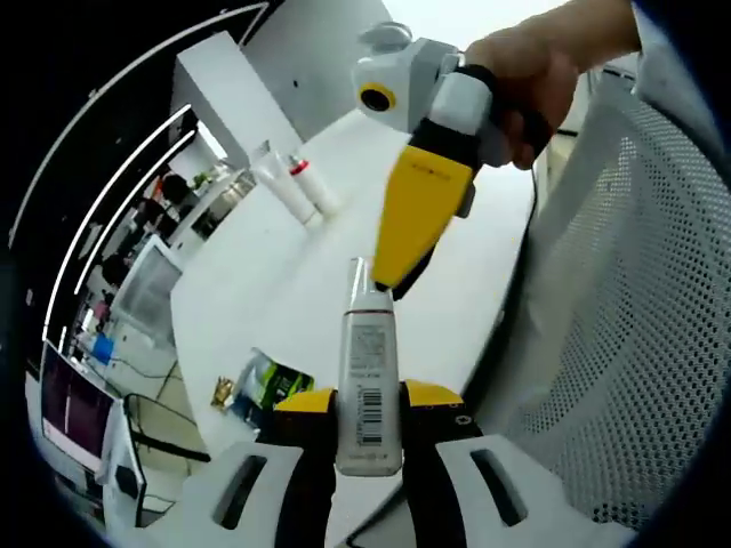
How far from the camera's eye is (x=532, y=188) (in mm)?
299

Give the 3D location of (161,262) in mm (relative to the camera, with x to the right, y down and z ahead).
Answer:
(-1004, -58, 849)

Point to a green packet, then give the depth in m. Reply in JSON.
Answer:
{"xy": [268, 383], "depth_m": 0.295}

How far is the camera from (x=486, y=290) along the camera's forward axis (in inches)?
9.69

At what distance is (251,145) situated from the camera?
7.655 feet

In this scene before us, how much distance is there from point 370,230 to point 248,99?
3.008 m

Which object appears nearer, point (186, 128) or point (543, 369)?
point (543, 369)

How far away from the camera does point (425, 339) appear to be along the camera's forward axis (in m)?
0.245

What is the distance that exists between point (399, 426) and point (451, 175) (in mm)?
103

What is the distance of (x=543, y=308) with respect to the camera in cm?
19.8

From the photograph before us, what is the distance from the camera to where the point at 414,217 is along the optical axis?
92 mm

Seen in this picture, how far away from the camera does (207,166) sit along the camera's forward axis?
445.4 cm

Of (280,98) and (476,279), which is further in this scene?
(280,98)

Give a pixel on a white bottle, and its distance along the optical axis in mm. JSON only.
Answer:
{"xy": [368, 388], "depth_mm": 94}

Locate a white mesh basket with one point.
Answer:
(623, 331)

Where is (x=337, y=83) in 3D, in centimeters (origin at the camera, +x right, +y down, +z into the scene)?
(-40.6, -239.9, 235.0)

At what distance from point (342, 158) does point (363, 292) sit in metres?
0.708

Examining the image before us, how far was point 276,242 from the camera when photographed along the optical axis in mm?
540

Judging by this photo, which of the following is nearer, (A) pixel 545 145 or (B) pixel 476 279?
(A) pixel 545 145

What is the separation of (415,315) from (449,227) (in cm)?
14.1

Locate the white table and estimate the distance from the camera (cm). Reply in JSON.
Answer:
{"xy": [274, 285], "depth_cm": 43.2}
